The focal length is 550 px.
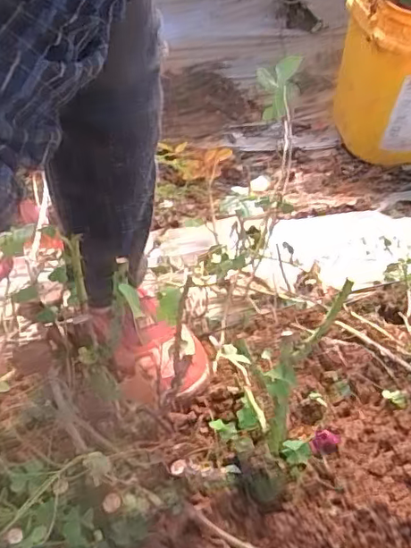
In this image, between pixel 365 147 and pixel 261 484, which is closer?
pixel 261 484

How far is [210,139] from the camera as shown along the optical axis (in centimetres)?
120.8

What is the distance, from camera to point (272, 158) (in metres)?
1.183

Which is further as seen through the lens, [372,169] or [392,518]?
[372,169]

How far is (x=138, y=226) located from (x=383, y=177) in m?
0.741

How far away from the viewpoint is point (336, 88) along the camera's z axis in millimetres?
1244

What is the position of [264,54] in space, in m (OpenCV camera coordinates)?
(0.148, -0.548, 1.327)

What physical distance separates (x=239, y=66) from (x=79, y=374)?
3.478 feet

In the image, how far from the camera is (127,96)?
36.6cm

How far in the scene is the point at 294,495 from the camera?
0.447m

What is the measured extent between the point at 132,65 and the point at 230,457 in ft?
0.981

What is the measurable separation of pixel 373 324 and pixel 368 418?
0.112m

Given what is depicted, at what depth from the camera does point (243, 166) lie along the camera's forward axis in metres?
1.162

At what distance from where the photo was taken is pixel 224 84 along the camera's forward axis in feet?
4.242

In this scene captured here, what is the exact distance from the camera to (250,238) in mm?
701

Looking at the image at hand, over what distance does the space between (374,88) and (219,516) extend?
2.932ft

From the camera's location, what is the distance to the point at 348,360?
0.551 metres

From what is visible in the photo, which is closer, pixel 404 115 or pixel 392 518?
pixel 392 518

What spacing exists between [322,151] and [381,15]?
339 millimetres

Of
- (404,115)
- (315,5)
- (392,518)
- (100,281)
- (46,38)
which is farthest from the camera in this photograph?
(315,5)

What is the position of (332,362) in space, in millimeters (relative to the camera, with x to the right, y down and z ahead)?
(124, 84, 553)

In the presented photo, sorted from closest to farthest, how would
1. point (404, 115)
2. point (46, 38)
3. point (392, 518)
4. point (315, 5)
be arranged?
point (46, 38), point (392, 518), point (404, 115), point (315, 5)

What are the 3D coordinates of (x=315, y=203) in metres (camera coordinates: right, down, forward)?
(0.212, -0.137, 1.056)
